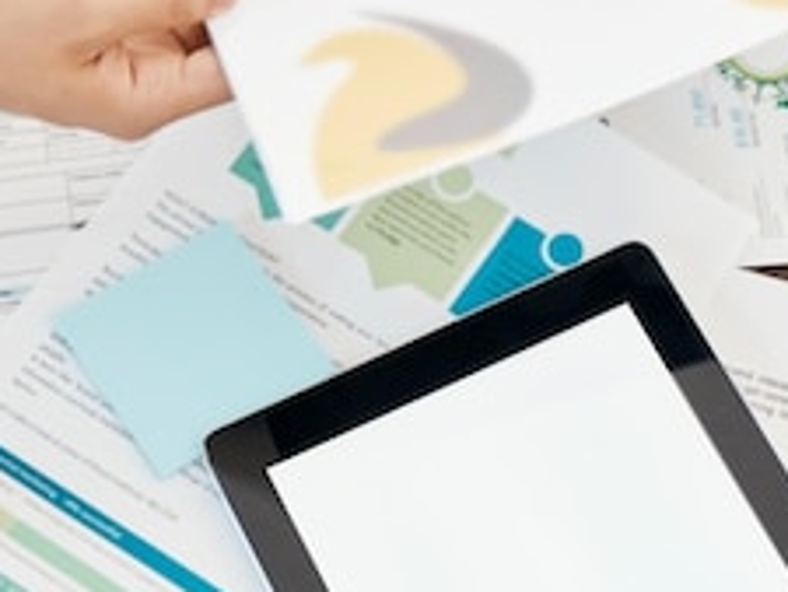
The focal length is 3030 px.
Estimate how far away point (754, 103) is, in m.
1.134
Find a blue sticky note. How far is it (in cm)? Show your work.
Position in the image: (190, 345)
Opposite edges: (85, 376), (295, 313)
Size in pixels = √((295 - 85)² + (376 - 313)²) = 219 px
Real size ≈ 7.7 cm
Depth = focal length × real size / size in pixels = 3030 × 7.7 / 219 = 106.5 cm
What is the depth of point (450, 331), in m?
1.067
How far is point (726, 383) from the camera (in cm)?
106.4
